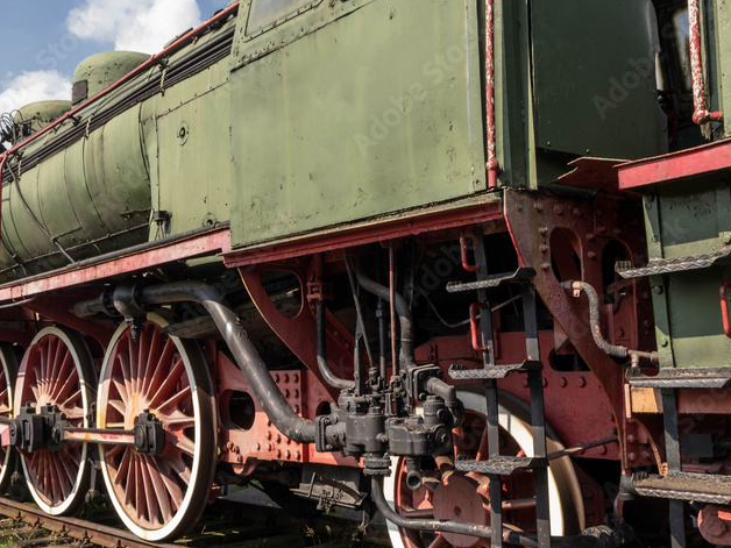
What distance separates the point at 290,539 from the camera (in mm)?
6363

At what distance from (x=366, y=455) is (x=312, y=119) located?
1664 millimetres

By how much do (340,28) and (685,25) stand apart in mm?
2158

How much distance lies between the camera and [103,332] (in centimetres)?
712

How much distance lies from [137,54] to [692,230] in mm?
8061

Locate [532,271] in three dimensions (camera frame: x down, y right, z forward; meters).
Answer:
(-0.01, 0.65, 3.23)

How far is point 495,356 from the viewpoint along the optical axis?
11.9 ft

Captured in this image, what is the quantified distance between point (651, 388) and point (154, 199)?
13.2 ft

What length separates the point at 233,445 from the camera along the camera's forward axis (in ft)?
18.7

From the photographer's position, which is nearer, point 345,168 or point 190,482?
point 345,168

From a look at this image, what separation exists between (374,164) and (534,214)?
0.81 meters

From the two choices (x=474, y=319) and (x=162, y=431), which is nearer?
(x=474, y=319)

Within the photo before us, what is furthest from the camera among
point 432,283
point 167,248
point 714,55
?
point 167,248

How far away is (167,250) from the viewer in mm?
5217

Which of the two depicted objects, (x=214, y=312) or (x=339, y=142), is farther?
(x=214, y=312)

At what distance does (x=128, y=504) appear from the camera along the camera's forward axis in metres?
6.65

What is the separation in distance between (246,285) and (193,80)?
1.85m

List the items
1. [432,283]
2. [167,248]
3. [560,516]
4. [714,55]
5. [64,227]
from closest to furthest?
[714,55]
[560,516]
[432,283]
[167,248]
[64,227]

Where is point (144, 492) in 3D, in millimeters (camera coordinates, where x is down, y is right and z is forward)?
(1760, -1777, 6591)

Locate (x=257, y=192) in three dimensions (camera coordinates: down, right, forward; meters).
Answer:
(-0.44, -0.58, 4.42)

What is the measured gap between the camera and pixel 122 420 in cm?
700

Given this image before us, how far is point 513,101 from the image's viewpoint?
10.6 ft

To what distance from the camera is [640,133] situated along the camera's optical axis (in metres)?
3.73
